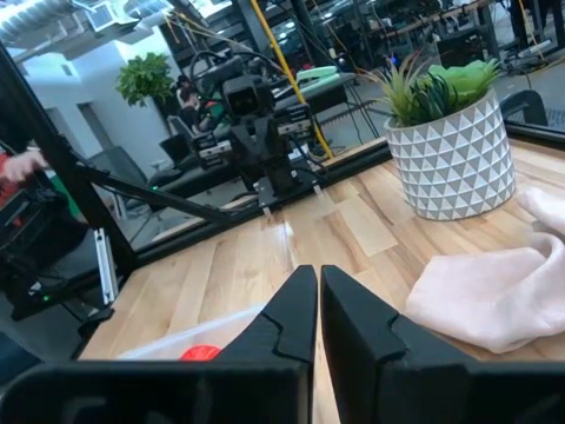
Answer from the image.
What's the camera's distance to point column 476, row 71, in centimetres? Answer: About 42.9 cm from the camera.
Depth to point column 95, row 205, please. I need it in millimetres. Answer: The camera is 740 mm from point column 95, row 205.
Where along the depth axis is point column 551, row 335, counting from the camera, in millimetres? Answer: It's roughly 255 mm from the lens.
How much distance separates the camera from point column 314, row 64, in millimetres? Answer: Looks like 1478 mm.
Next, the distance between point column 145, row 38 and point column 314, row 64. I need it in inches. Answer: Somewhere around 131.0 in.
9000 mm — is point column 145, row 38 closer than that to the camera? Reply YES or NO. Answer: YES
